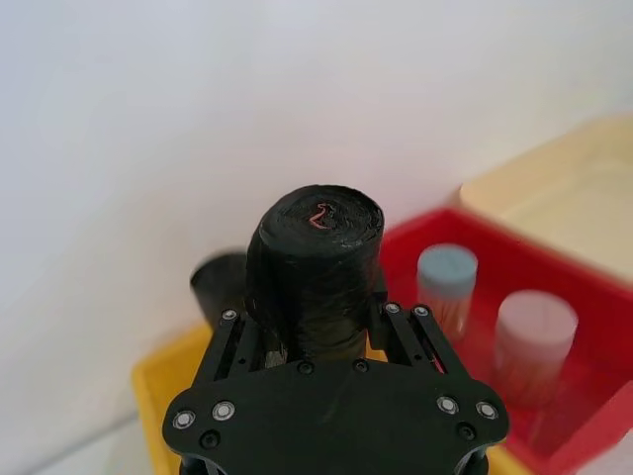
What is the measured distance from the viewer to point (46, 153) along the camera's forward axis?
242 millimetres

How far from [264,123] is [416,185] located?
198mm

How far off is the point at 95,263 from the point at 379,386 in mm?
259

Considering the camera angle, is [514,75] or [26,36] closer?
[26,36]

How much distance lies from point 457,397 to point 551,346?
19.1cm

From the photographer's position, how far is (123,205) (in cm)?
28.2

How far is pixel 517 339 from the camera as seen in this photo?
0.863 ft

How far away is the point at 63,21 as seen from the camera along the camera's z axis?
219mm

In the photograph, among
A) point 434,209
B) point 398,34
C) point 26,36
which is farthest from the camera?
point 434,209

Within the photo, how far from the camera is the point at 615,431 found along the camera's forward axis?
23.6 centimetres

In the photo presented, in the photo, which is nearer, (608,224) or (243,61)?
(243,61)

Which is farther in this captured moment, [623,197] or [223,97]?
[623,197]

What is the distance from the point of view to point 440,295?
317mm

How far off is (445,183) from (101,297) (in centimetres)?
37.0

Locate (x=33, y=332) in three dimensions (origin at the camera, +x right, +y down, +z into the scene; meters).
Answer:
(-0.212, 0.070, 0.289)

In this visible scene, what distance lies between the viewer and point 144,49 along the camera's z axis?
247mm

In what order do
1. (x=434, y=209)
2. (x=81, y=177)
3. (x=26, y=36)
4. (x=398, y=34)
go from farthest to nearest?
(x=434, y=209), (x=398, y=34), (x=81, y=177), (x=26, y=36)

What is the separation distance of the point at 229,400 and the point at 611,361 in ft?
1.129

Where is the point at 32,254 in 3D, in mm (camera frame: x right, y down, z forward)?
(-193, 11, 263)

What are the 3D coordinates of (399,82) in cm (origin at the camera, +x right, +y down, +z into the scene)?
(7.8, -14.5, 36.0)

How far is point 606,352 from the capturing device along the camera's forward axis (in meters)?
0.318

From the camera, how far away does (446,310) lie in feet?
1.067

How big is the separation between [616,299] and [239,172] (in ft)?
1.042
